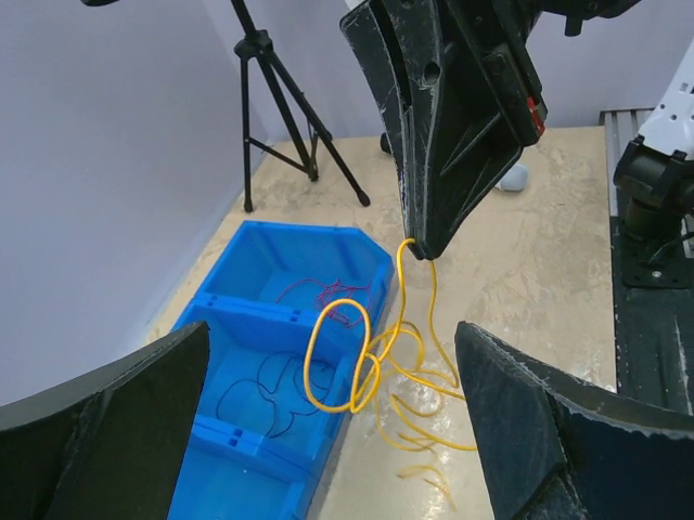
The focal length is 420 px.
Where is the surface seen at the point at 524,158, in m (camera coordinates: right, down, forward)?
(0.305, -0.188, 0.753)

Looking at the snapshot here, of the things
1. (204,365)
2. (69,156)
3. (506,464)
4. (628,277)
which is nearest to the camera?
(506,464)

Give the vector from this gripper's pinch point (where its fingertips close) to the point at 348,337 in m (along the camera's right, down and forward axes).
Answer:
(0.001, 0.068, 0.381)

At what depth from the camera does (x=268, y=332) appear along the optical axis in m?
0.56

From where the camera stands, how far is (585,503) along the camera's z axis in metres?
0.07

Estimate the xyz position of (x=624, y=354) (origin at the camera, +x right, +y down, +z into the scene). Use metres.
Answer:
(0.314, 0.106, 0.486)

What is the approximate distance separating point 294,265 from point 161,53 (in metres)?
0.47

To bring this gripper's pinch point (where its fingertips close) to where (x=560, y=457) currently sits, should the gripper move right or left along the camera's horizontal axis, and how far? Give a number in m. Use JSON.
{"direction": "right", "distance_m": 0.046}

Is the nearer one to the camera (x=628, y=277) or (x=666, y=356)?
(x=666, y=356)

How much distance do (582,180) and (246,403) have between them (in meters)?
0.62

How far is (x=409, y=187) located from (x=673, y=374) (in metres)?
0.45

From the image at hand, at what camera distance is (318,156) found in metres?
0.94

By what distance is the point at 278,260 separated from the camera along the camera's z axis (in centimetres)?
70.8

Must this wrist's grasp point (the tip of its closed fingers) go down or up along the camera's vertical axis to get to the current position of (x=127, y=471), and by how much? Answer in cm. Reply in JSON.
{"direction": "down", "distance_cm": 2.2}

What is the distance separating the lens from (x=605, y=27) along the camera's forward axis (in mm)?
659

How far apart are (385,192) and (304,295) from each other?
0.846ft

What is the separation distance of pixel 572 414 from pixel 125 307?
782 millimetres

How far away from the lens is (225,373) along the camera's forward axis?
2.040 feet

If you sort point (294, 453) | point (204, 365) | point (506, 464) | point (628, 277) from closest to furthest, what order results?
point (506, 464), point (204, 365), point (294, 453), point (628, 277)

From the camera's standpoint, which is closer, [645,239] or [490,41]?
[490,41]

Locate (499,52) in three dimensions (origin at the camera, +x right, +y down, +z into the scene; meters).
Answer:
(0.066, -0.096, 0.191)

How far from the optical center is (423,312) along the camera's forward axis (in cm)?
60.3

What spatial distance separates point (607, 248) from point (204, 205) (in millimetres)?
730

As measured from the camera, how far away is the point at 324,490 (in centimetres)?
48.5

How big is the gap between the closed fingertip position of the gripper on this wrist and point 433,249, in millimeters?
67

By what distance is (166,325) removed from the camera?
0.73m

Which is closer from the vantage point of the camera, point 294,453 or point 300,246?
point 294,453
